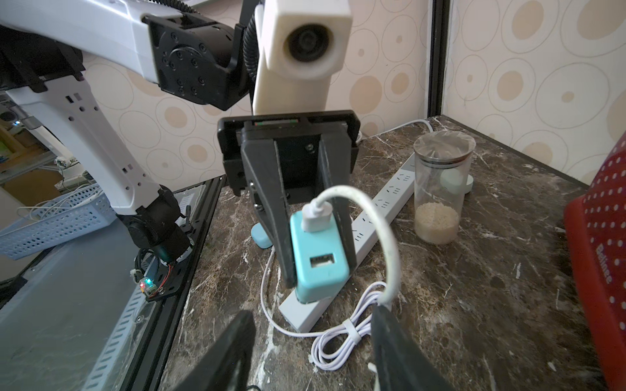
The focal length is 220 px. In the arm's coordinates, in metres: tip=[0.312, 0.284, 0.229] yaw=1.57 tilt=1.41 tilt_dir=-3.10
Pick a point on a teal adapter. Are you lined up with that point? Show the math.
Teal adapter: pixel (320, 250)
Where the gripper would land if lowered vertically: below the image
Gap right in the image ≈ 0.005 m
Gap up in the image ≈ 0.027 m
Image right, in the arm's axes = (cos(yaw), sin(yaw)) = (cos(1.57), sin(1.57)) = (0.001, 1.000)
Image up, in the arm's axes = (-sin(yaw), cos(yaw)) = (-1.000, 0.001)
Move = gap right × image right + gap up × image up = 0.005 × (0.001, 1.000) + 0.027 × (-1.000, 0.001) = (-0.027, 0.005) m
Target = tip + move = (0.312, 0.284) + (-0.027, 0.005) = (0.285, 0.289) m
Length of the move = √((-0.027)² + 0.005²) = 0.027 m
Lined up (within 0.02 m)? 0.027 ≥ 0.02, so no
